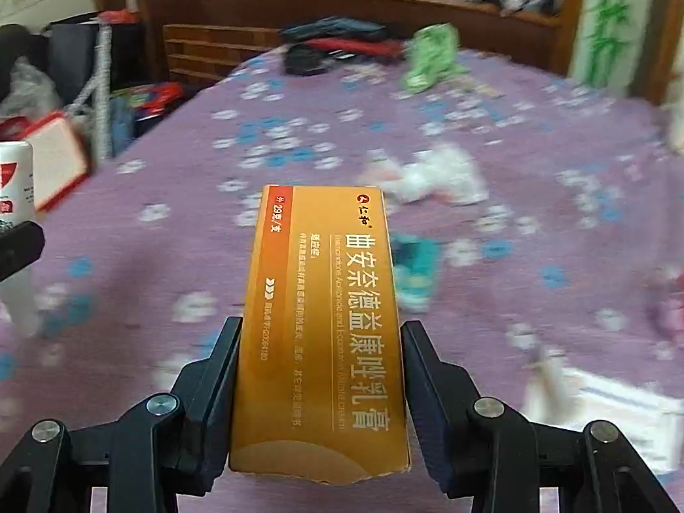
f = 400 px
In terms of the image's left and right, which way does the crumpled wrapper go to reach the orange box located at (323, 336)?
left

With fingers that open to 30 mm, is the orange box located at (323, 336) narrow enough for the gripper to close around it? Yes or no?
No.

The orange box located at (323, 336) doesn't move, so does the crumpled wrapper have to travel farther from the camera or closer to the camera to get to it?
closer

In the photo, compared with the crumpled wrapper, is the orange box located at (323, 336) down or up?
down

